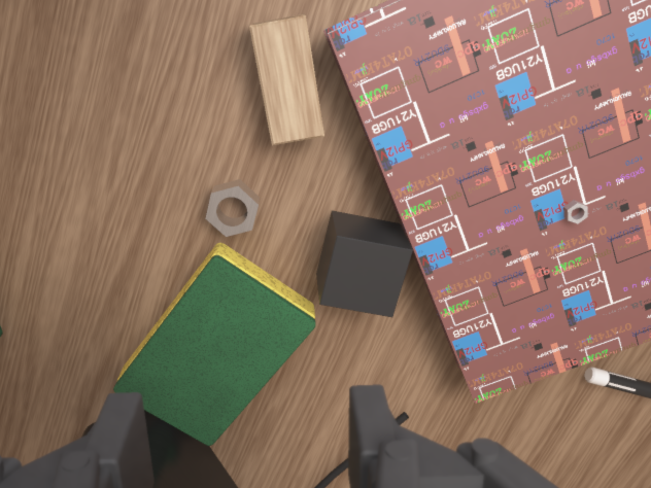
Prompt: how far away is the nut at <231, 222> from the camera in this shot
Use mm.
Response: Depth: 327 mm.

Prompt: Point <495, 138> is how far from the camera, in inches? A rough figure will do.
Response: Point <495, 138> sits about 11 in away.

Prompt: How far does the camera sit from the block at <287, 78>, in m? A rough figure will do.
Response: Maybe 0.28 m.

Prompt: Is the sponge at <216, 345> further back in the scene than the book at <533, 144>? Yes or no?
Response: yes

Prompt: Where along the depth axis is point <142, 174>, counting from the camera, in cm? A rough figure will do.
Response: Point <142, 174> sits about 32 cm away.

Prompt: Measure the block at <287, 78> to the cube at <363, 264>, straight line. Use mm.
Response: Looks like 98 mm.

